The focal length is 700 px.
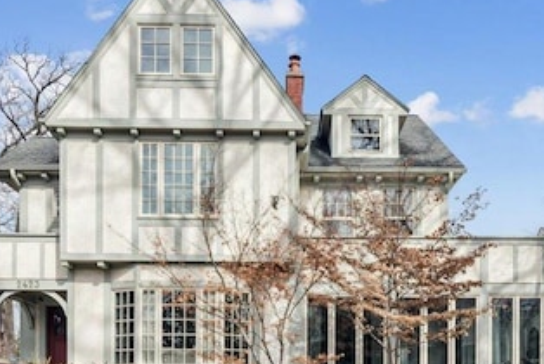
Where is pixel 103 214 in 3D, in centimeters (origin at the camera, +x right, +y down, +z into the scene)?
(-372, 72, 1563)

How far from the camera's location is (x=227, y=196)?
15.6 m

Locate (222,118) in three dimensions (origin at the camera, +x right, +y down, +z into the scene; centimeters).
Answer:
(-108, -139, 1569)

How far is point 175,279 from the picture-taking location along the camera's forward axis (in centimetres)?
1518

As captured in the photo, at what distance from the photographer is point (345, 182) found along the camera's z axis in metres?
19.1

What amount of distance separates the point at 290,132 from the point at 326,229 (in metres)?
2.43

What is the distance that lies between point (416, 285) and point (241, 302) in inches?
147

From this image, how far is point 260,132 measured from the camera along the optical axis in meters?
15.7

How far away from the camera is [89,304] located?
15842 millimetres

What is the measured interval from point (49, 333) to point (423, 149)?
11.6 metres

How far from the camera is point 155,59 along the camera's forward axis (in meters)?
16.0

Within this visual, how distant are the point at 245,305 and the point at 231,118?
4134 millimetres

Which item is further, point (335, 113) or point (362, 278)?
point (335, 113)

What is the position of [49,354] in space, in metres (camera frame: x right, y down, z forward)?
(-6.06, 4.71, 19.19)

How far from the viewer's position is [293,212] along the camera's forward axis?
15.7 m

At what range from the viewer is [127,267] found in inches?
621

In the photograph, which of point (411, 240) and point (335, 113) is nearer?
point (411, 240)

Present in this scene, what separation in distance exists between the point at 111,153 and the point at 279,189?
3.82m

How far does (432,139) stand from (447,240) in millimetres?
6119

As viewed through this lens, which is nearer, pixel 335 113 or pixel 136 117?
pixel 136 117

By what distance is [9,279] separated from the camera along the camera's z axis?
1610 cm
